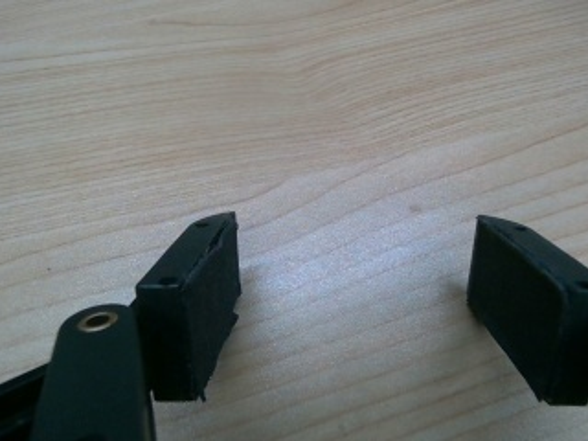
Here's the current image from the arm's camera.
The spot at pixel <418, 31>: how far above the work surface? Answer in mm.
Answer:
0 millimeters
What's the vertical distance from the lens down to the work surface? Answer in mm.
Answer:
106 millimeters
